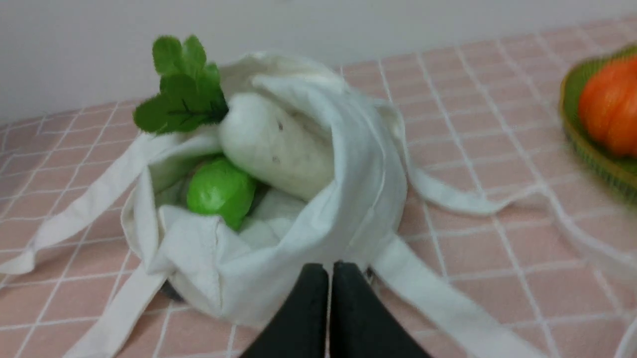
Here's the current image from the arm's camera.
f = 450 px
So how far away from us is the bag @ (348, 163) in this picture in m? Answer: 0.246 m
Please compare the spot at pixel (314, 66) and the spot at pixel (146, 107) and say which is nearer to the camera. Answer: the spot at pixel (146, 107)
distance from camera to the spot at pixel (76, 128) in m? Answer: 0.556 m
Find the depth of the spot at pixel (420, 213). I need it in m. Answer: 0.354 m
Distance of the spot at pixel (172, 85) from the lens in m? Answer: 0.277 m
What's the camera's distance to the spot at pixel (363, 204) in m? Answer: 0.264 m
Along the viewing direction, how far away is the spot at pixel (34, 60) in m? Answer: 0.551 m
